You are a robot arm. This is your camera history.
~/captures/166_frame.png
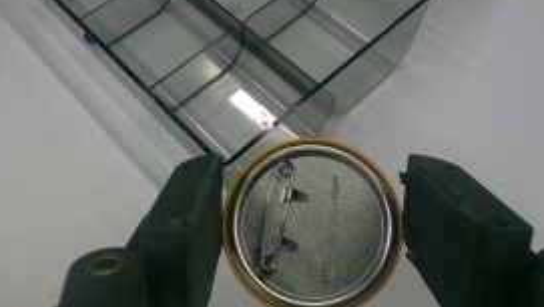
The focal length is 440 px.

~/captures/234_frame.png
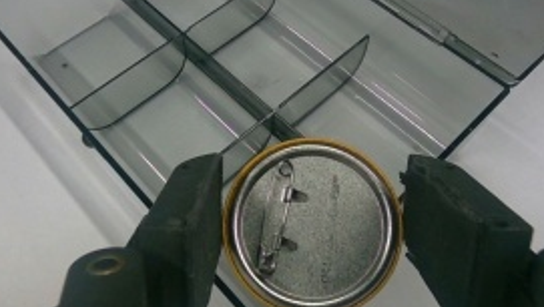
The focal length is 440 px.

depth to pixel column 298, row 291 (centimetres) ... 9.3
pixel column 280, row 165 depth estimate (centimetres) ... 10.2
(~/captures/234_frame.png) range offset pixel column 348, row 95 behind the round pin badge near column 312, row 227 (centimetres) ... 11.0
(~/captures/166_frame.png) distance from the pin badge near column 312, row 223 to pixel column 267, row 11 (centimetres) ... 15.0
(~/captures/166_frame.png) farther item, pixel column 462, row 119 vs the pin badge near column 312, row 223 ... pixel column 462, row 119
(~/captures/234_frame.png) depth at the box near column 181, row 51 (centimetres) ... 20.2
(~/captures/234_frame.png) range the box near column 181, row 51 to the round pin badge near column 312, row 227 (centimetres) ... 13.3
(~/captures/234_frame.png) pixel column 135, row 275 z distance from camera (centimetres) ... 6.4
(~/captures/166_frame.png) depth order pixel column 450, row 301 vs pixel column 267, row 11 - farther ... pixel column 267, row 11
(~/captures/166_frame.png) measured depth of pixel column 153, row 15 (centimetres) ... 24.6
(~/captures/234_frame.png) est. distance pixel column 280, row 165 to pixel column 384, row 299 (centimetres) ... 9.1
